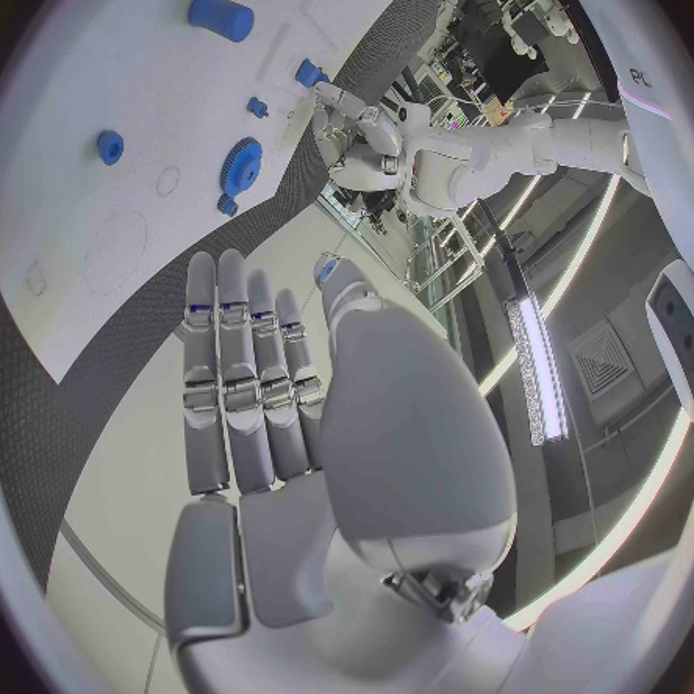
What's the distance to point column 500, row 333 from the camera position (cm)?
235.3
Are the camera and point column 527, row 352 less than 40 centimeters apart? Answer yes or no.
no
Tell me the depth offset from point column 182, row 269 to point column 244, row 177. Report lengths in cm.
-3.6
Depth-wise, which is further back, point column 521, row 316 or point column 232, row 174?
point column 521, row 316
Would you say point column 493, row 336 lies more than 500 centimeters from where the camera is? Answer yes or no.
no
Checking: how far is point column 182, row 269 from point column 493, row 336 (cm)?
312.2
